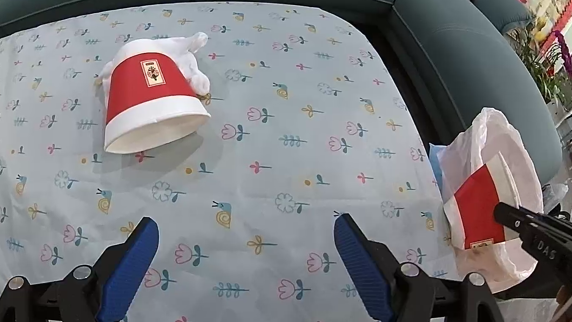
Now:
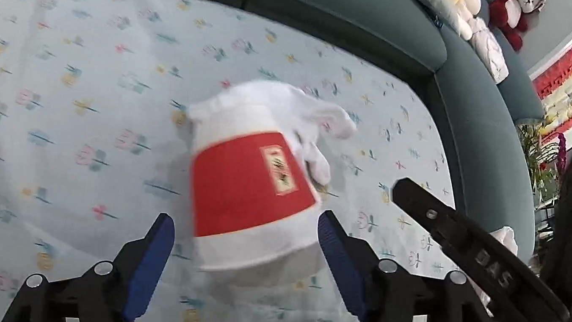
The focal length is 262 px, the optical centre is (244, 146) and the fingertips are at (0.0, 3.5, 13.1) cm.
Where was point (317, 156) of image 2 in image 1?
[195, 74]
